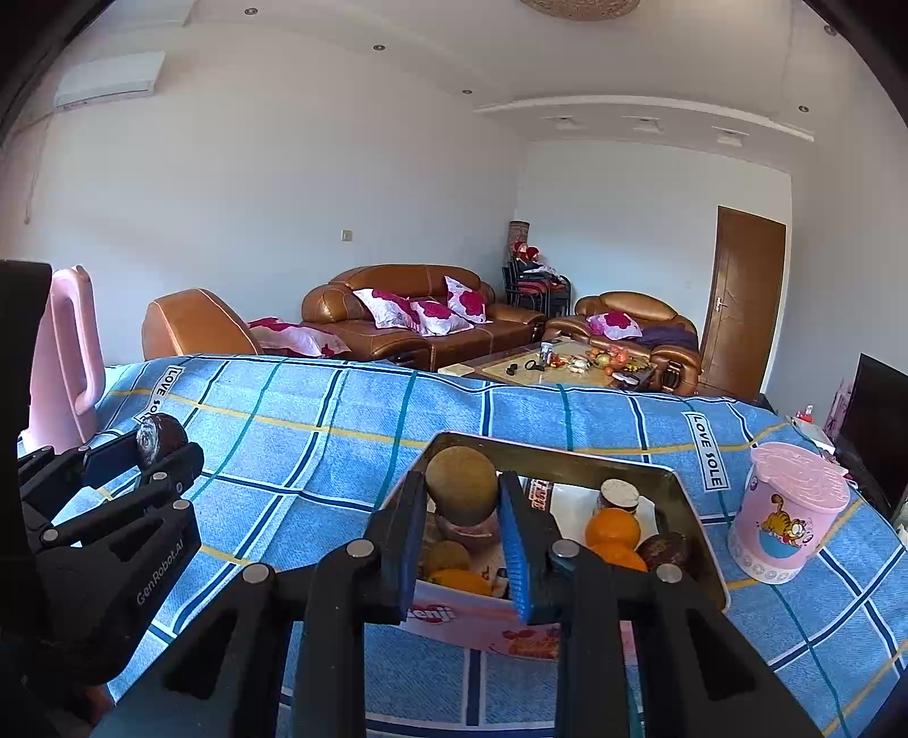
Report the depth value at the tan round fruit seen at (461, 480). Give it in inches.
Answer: 4.2
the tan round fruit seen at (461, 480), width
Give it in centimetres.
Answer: 2.3
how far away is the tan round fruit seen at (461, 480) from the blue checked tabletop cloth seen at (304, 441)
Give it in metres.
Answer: 0.244
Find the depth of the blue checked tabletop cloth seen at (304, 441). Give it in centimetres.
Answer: 30.3
